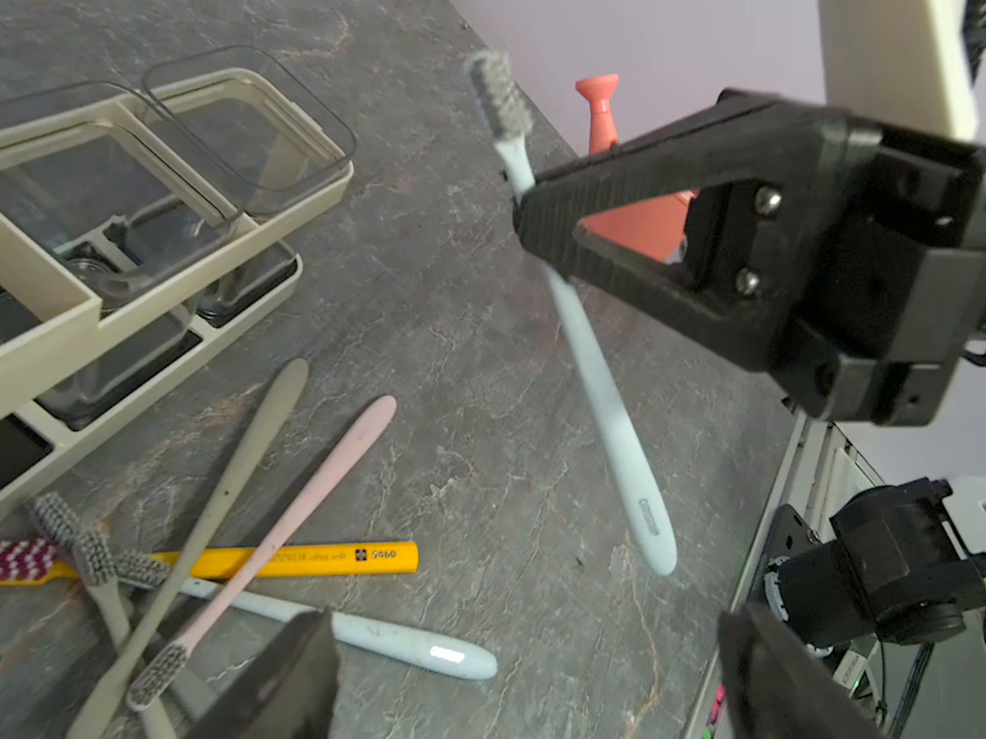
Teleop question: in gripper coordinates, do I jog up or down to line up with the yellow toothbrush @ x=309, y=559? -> Down
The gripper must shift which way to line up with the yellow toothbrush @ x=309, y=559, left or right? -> Left
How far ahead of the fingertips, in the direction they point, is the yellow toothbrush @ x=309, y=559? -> 14 cm
